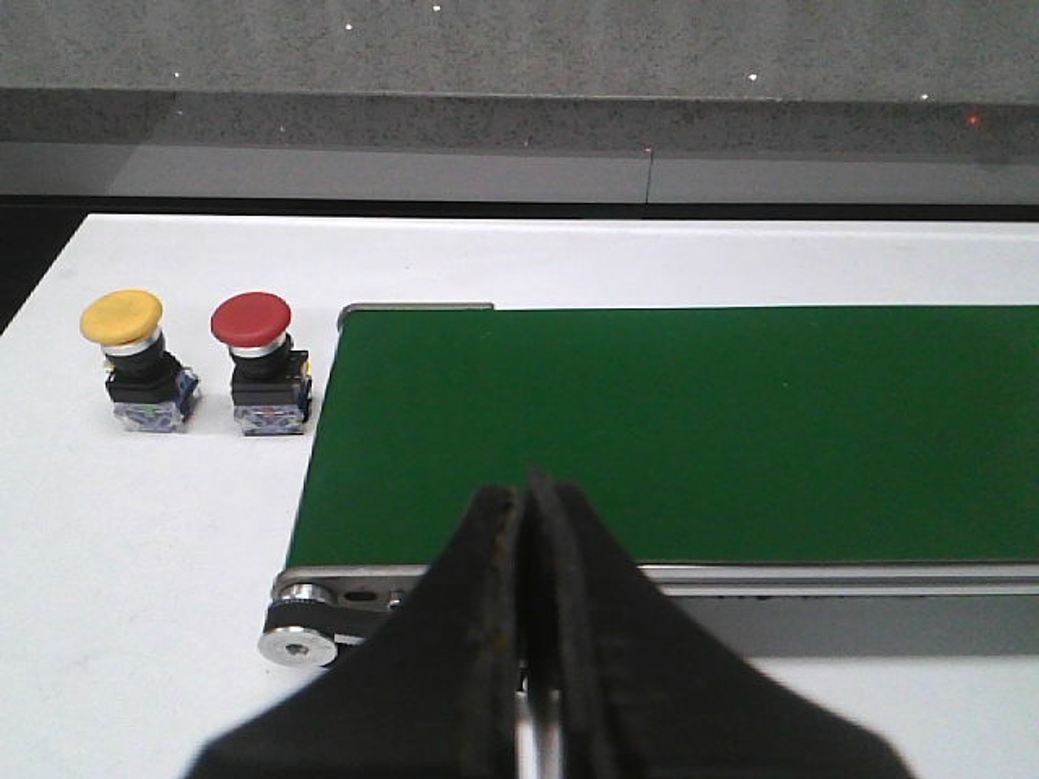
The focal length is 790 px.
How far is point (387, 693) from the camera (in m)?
0.064
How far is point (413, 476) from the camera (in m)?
0.330
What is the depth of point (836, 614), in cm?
35.6
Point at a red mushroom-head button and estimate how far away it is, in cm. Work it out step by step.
Position in the image: (250, 320)
Endpoints: (211, 320), (289, 320)
Size in the image = 289 − 211 = 78 px
Actual size ≈ 3.7 cm
Distance from the camera = focal length × actual size / size in the image = 790 × 3.7 / 78 = 37.5 cm
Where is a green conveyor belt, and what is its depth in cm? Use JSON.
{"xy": [864, 434], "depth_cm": 34.6}
